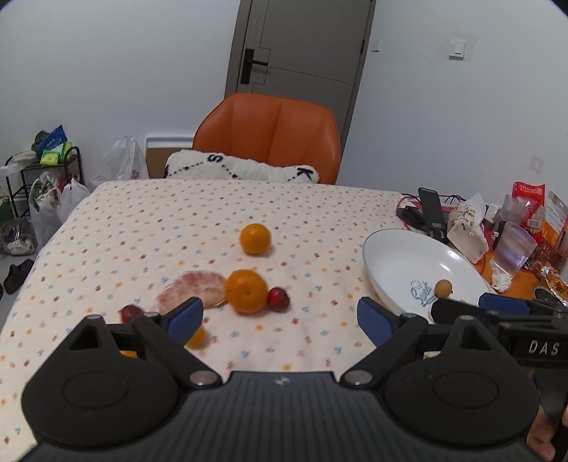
Where in the image can you see a dark red fruit? (278, 299)
